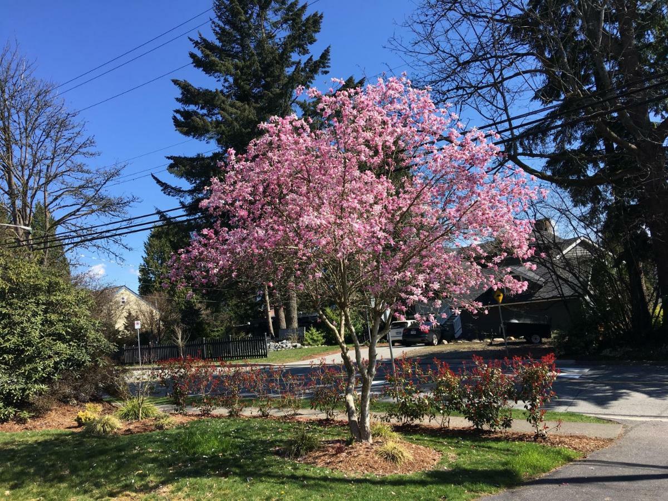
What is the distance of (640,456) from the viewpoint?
243 inches

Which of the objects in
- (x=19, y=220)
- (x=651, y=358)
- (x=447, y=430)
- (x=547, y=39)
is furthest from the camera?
(x=19, y=220)

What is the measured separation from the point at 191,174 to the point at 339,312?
829 inches

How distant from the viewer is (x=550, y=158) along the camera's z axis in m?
15.8

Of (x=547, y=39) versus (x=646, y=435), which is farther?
(x=547, y=39)

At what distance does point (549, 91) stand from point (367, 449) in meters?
14.2

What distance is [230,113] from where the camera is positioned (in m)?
25.8

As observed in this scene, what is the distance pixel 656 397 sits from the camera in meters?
10.1

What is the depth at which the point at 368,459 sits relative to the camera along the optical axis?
20.5 ft

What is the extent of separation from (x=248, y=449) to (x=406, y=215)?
4.13 metres

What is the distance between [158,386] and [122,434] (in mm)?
7248

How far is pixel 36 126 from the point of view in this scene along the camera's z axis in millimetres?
21703

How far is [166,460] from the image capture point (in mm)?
6543

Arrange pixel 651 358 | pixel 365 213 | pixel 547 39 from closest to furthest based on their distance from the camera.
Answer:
pixel 365 213 < pixel 547 39 < pixel 651 358

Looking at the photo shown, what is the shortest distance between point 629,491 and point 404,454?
2.52 metres

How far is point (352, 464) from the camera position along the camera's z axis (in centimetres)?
617

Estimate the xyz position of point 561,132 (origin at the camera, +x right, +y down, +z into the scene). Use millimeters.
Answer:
(7907, -4103, 16344)

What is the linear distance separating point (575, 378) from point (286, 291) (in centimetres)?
965

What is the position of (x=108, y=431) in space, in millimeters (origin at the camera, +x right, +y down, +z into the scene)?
(-4203, 3374, 8773)

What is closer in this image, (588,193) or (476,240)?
(476,240)

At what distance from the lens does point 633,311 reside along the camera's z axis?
16.5 metres

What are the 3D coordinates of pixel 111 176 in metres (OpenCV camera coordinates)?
(-11.20, -3.71, 23.67)

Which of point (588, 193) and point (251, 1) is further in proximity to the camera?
point (251, 1)
